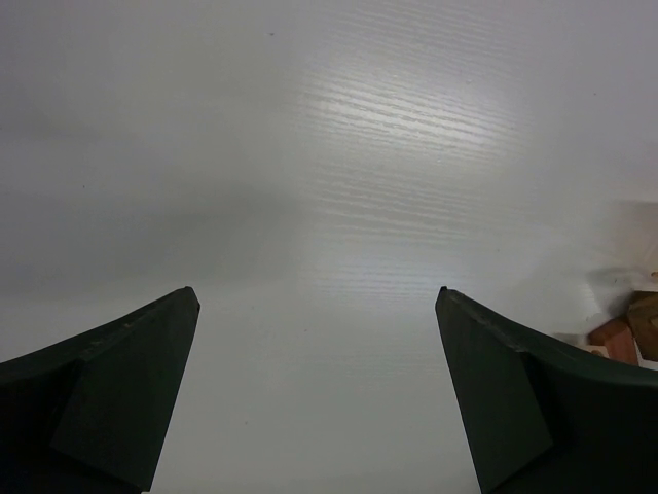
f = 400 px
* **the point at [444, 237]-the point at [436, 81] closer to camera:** point at [436, 81]
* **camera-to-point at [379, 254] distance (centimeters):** 27
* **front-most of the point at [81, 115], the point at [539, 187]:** point at [81, 115]
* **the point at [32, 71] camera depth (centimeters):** 19
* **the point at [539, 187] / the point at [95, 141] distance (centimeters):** 27
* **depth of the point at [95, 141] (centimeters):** 20
